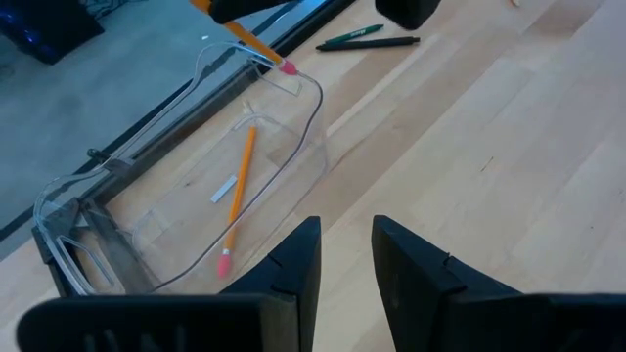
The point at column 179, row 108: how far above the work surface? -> 1.7 cm
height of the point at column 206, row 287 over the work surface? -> 0.0 cm
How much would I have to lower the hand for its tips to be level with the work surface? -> 21.0 cm
